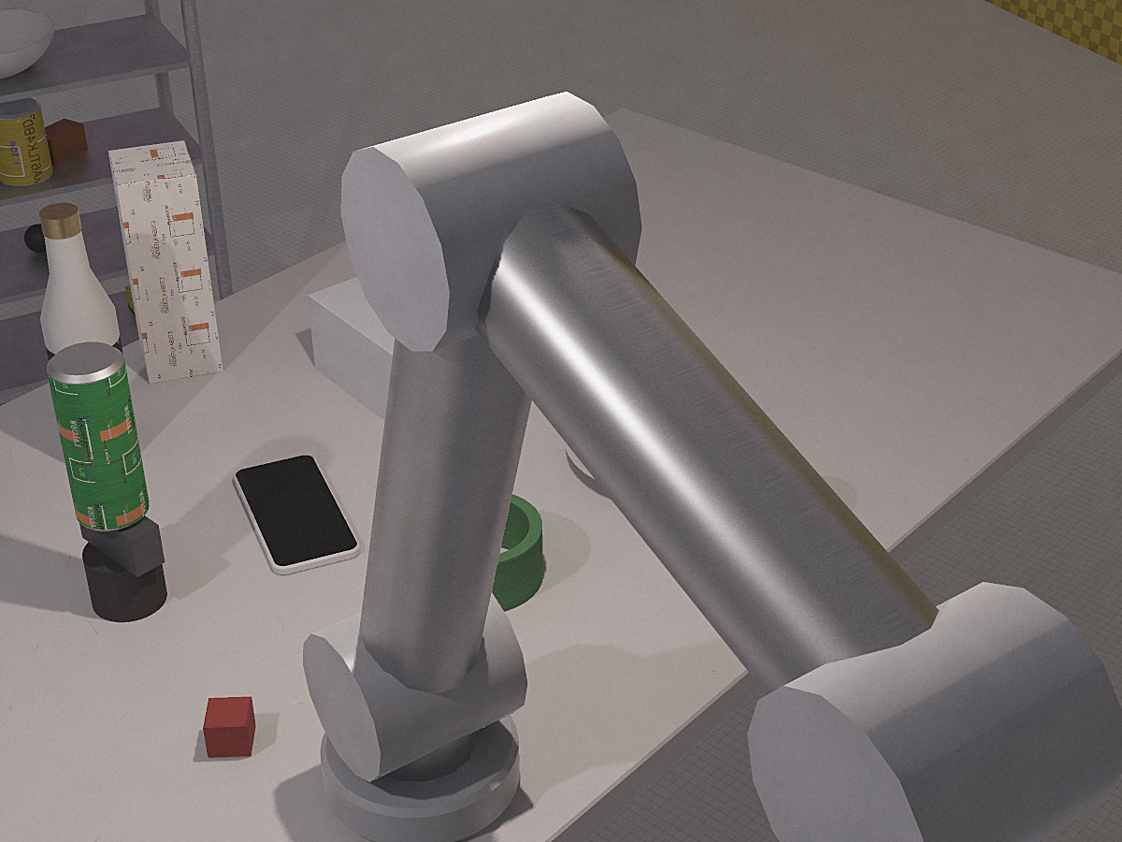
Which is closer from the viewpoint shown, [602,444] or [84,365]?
[602,444]

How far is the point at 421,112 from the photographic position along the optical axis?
12.510ft

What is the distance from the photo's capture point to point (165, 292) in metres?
1.546

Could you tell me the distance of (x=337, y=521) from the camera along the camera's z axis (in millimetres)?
1397

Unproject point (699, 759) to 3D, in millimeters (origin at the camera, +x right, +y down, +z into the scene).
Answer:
(171, 417, 2144)

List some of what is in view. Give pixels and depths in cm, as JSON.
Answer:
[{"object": "box", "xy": [166, 260], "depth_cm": 153.0}, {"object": "block", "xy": [229, 727], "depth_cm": 117.1}]

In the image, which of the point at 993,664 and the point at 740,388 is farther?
the point at 740,388

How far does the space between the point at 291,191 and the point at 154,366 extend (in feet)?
6.434

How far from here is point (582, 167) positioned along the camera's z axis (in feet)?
2.656

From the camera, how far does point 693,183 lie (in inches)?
75.92

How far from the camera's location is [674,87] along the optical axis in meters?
3.917

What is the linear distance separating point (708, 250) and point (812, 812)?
1.170 m

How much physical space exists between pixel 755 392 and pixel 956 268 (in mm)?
322

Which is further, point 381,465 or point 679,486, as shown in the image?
point 381,465

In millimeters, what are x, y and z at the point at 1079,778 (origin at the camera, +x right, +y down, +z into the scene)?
(198, 136, 664)

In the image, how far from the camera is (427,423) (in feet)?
2.934

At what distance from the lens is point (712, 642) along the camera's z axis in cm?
128.2

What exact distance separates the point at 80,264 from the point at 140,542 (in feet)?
0.838
